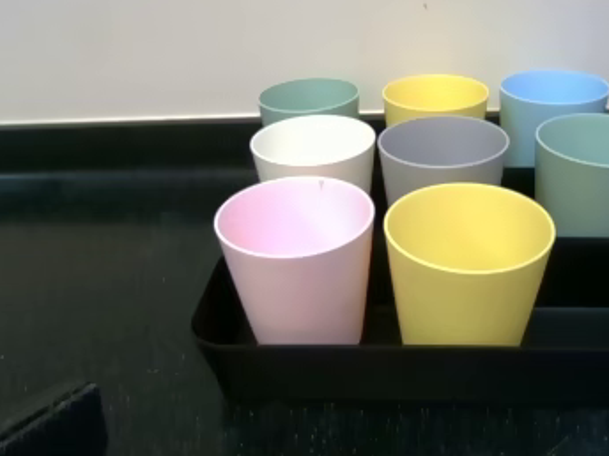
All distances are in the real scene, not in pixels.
Now find how far the spot at pixel (x=303, y=66) is from the spot at pixel (x=227, y=167).
11.4 centimetres
Please tell me the depth of the spot at pixel (x=547, y=71) as seen from the camera.
43.2 centimetres
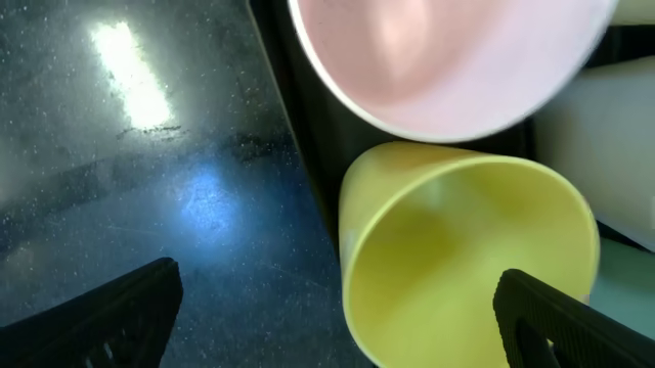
Now find how far the spot at pixel (x=177, y=246) is from the spot at pixel (x=323, y=304).
8.9 centimetres
Please tell me the depth of the spot at pixel (x=118, y=88) as seen from the camera.
15.1 centimetres
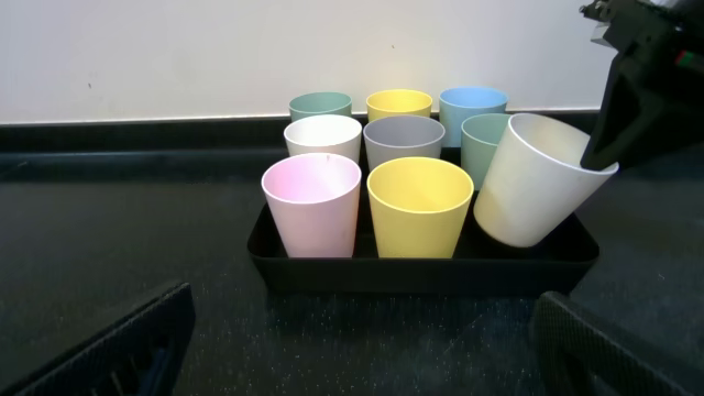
Now find how far the spot at pixel (x=579, y=162) is from the spot at pixel (x=51, y=176).
63.0 centimetres
Please tell me the depth of the spot at pixel (x=658, y=177) as seen from the camera.
41.3 centimetres
